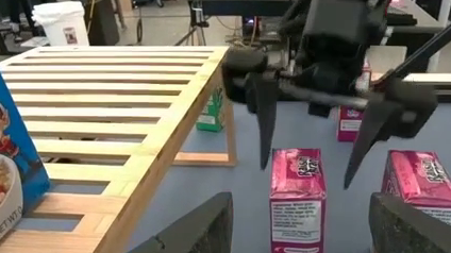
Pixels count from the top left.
Would someone who claims the pink Raisin Bran box seen at (297,179) lies right of the image centre be mistaken?
Answer:
No
Could the gripper sweep through the whole right half of the photo and hit the pink Raisin Bran box seen at (297,179)?
Answer:
Yes
